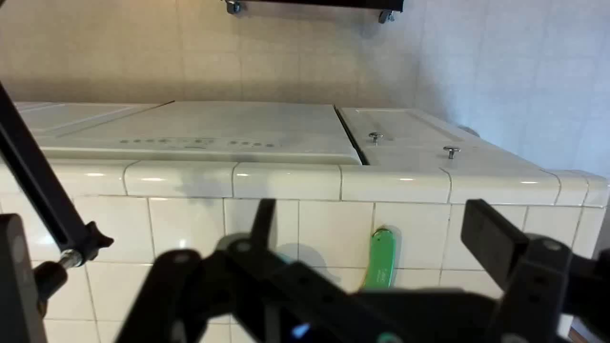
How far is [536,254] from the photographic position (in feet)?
0.363

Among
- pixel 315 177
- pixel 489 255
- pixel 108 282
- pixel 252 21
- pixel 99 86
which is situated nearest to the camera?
pixel 489 255

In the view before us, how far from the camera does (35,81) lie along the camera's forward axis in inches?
52.20

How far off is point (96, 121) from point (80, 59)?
2.019 feet

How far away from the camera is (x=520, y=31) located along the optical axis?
1.261 meters

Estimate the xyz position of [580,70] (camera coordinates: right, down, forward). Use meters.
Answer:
(1.028, -0.383, 1.311)

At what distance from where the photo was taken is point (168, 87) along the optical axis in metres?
1.349

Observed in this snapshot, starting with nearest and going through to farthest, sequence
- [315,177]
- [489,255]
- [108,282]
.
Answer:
[489,255] < [315,177] < [108,282]

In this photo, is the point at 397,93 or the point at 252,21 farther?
the point at 397,93

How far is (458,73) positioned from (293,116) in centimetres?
70.5

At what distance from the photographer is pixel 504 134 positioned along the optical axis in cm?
139.2

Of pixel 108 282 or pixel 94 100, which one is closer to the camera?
pixel 108 282

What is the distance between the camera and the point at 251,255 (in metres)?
0.111

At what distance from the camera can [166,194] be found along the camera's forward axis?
51.4 centimetres

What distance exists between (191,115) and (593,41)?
143.9cm

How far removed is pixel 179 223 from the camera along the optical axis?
1.729ft

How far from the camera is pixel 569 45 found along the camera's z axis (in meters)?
1.280

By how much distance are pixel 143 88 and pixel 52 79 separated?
340mm

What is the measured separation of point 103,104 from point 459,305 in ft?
4.621

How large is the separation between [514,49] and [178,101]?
127.3 cm

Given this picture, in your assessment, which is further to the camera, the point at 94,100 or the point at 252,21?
the point at 94,100

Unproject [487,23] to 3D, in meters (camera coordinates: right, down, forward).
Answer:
(0.648, -0.533, 1.250)

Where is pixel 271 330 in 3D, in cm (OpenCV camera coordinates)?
(-1.0, 4.5, 9.9)
